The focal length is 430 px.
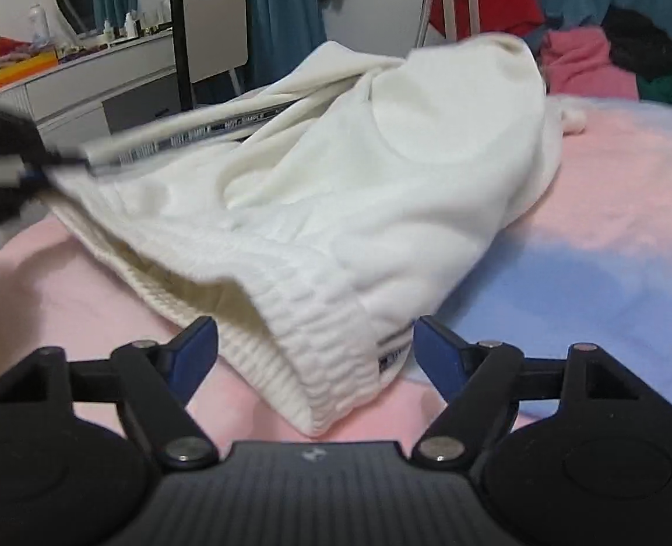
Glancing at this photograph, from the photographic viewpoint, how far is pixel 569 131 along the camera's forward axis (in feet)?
1.511

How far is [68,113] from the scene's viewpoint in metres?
1.059

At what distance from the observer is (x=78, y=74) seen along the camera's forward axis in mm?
1053

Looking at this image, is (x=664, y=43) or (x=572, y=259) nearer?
(x=572, y=259)

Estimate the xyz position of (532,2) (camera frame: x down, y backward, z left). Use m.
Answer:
(-0.794, -1.018, -0.612)

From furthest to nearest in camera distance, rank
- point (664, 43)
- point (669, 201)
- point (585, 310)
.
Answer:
point (664, 43) > point (669, 201) > point (585, 310)

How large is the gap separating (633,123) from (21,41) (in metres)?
1.774

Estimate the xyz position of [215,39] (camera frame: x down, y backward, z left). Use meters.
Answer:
(-0.777, -1.260, 0.403)

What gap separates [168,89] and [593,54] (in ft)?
5.751

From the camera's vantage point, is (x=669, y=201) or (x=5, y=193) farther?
(x=669, y=201)

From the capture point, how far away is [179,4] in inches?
42.18

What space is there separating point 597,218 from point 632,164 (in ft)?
0.455

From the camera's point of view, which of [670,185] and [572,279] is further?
[670,185]

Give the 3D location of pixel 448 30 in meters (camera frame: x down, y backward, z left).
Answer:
(-0.676, -1.054, -0.328)

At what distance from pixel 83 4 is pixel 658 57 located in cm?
205.2

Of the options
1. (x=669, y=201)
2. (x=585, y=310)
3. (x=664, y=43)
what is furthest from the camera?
(x=664, y=43)

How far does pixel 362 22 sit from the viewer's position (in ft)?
5.304

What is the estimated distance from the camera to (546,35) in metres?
1.147

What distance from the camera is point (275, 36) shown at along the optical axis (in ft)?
5.536

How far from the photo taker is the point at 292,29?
64.87 inches

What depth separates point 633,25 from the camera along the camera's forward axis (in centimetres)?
103.2

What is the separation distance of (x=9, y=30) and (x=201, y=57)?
0.766 m

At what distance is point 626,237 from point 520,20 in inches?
43.29
